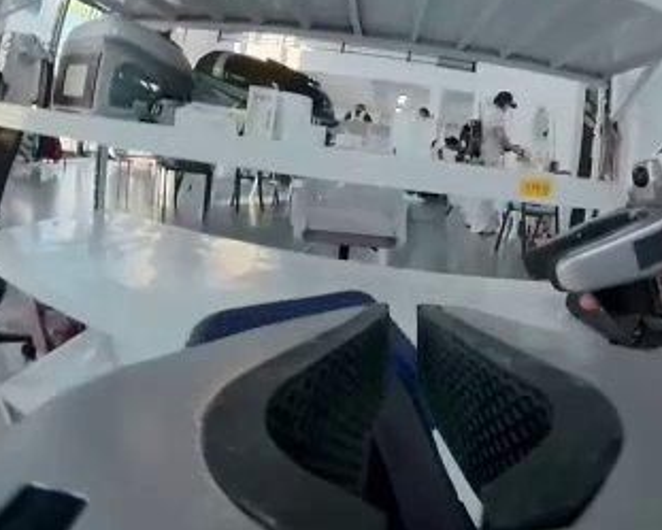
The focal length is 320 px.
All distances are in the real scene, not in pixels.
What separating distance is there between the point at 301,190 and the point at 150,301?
0.802 meters

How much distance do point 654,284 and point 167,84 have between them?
41.58 inches

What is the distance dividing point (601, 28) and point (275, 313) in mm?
947

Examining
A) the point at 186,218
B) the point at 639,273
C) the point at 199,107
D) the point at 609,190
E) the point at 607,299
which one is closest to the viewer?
the point at 639,273

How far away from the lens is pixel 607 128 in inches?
31.96

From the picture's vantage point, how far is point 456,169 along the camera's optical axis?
44.7 centimetres

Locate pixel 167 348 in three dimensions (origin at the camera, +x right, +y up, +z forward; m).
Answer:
(-0.310, -0.168, 0.628)

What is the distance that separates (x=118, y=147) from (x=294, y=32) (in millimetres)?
731

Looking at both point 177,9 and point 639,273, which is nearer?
point 639,273

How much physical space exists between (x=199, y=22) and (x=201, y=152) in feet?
2.750

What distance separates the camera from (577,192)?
1.412 feet

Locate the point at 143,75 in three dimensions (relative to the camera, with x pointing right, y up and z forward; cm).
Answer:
(-50.7, 43.9, 69.7)

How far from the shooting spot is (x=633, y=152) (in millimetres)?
761

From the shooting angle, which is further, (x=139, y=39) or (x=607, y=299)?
(x=139, y=39)

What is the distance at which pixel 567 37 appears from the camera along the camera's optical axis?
57.0 cm

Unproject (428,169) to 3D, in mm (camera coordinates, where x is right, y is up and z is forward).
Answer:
(146, 140, 453)

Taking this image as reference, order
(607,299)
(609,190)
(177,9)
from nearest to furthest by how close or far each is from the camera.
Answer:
1. (607,299)
2. (609,190)
3. (177,9)

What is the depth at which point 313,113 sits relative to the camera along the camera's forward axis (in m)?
0.809

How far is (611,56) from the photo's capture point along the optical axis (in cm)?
58.7

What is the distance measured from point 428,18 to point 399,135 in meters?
0.406

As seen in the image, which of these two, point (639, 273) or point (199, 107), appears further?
point (199, 107)

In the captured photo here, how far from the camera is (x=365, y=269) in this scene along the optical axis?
3.755 ft

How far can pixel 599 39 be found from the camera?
1.703 feet
